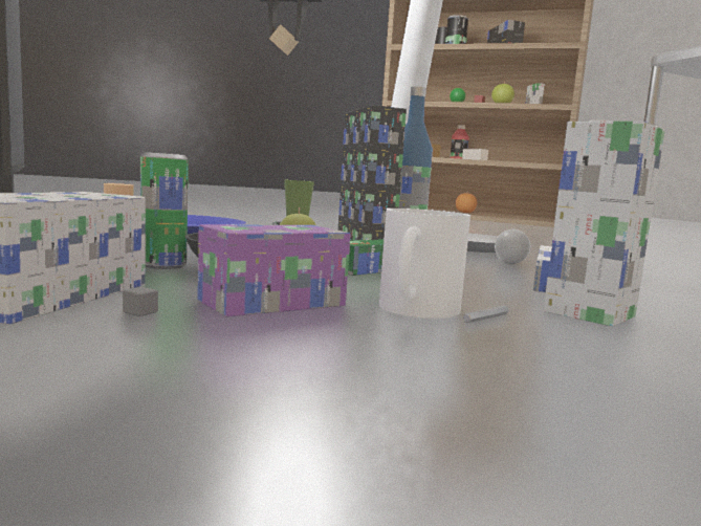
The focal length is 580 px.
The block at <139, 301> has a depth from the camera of 469mm.
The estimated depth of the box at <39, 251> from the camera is 448mm.
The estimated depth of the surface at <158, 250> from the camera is 679mm.
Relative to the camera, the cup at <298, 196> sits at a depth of 1264mm.
